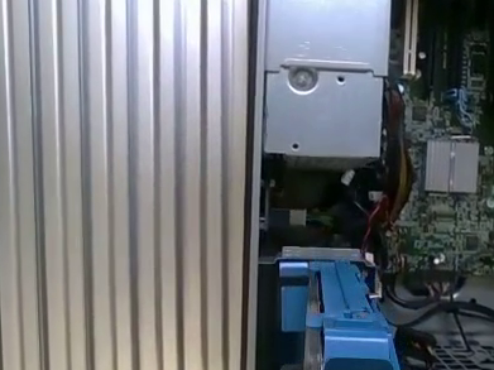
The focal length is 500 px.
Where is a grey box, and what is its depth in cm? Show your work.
Position in the image: (451, 164)
Endpoints: (425, 166), (478, 166)
Size in pixels = 478 - 425 = 53 px
Physical size: about 4.4 cm
Distance from the camera = focal length * physical size / size in pixels = 500 * 4.4 / 53 = 41.5 cm
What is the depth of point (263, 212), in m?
0.29
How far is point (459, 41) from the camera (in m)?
0.41
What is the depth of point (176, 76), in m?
0.42
